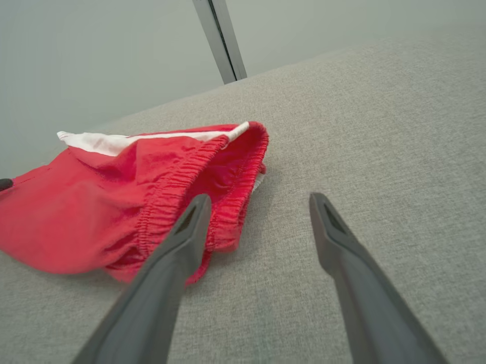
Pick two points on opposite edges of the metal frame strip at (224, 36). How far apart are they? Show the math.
Physical size ≈ 7.6 cm
Edges: (208, 42), (234, 33)
Size in the image = sqrt((234 - 208)^2 + (42 - 33)^2) = 28 px
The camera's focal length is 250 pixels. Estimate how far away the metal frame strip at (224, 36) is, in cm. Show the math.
Distance from the camera = focal length * physical size / size in the image = 250 * 7.6 / 28 = 67.9 cm
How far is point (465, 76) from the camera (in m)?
0.230
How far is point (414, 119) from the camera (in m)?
0.204
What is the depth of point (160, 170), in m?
0.162
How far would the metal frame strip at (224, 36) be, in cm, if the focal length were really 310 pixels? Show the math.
Distance from the camera = focal length * physical size / size in the image = 310 * 7.6 / 28 = 84.1 cm
